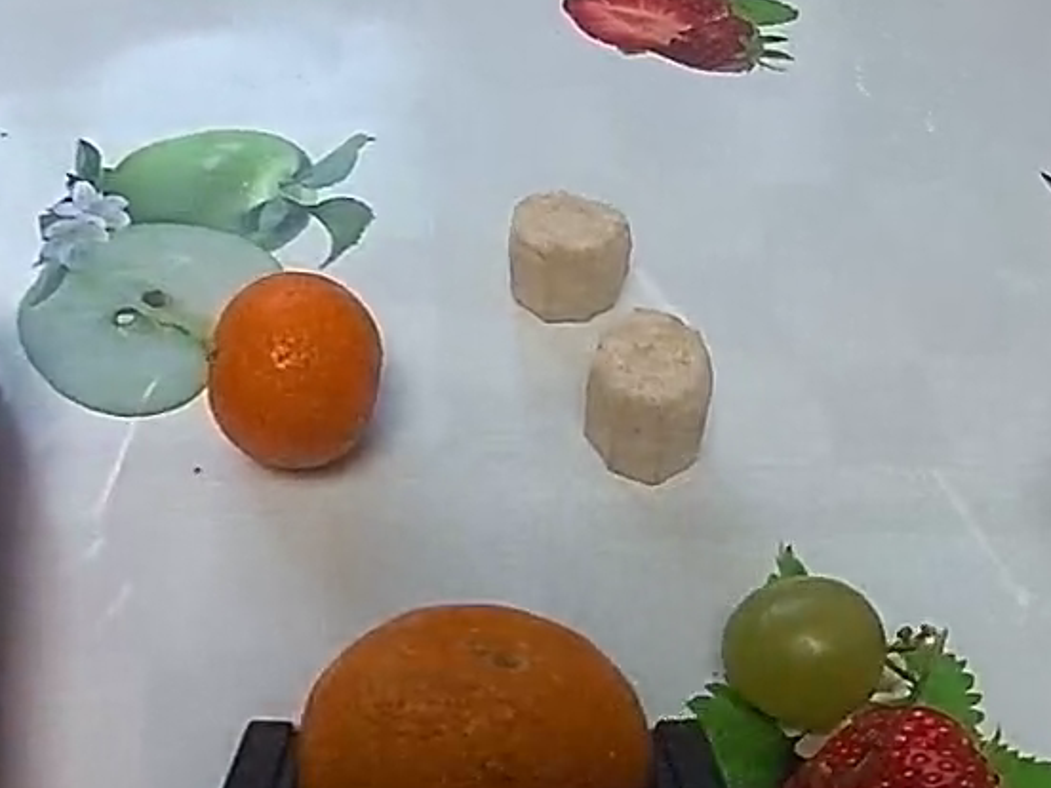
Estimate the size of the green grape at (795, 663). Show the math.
Real span ≈ 2.6 cm
Edges: (762, 711), (849, 586)
Apparent span = √((849 - 762)² + (711 - 586)²) = 152 px
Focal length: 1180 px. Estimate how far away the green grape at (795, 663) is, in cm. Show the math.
Distance from the camera = focal length · real span / apparent span = 1180 · 2.6 / 152 = 20.2 cm
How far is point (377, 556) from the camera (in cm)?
21.7
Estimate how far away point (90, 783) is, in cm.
18.5
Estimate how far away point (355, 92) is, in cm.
30.5
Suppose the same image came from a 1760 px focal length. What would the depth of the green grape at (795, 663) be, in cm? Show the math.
Distance from the camera = focal length · real span / apparent span = 1760 · 2.6 / 152 = 30.1 cm
